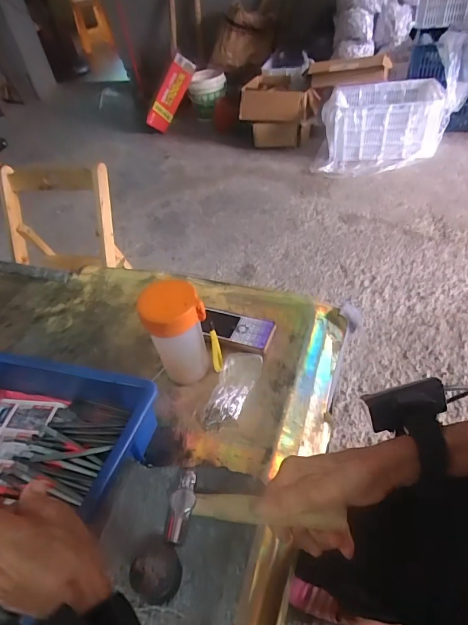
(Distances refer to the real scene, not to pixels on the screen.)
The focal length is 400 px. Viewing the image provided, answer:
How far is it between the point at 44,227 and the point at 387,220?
1.66 m

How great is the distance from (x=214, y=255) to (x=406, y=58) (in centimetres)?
136.6

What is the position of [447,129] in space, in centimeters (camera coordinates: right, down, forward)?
(104.3, -89.3, 197.3)

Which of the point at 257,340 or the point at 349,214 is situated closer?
the point at 257,340

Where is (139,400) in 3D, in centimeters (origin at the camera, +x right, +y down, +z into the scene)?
(-10.4, 9.8, 43.3)

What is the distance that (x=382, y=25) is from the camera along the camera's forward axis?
2058 mm

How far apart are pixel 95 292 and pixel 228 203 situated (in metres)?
1.32

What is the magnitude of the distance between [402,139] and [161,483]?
205.3cm

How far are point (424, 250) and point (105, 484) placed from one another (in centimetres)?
144.5

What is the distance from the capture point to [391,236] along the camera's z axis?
1.54m

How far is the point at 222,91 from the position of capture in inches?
97.56

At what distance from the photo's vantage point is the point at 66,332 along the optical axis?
627mm

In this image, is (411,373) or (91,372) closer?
(91,372)

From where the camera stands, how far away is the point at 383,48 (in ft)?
6.91

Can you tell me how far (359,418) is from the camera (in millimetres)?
1045

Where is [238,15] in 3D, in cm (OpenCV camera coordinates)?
(2.2, -154.2, 212.5)

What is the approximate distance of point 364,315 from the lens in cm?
129.9

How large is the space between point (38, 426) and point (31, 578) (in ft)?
0.97

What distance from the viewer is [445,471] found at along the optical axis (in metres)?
0.32

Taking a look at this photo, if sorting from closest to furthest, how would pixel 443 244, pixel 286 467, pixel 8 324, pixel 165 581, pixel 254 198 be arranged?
pixel 165 581, pixel 286 467, pixel 8 324, pixel 443 244, pixel 254 198

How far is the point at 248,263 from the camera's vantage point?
159.6cm

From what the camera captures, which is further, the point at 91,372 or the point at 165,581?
the point at 91,372

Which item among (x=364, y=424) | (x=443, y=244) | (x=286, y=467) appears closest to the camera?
(x=286, y=467)
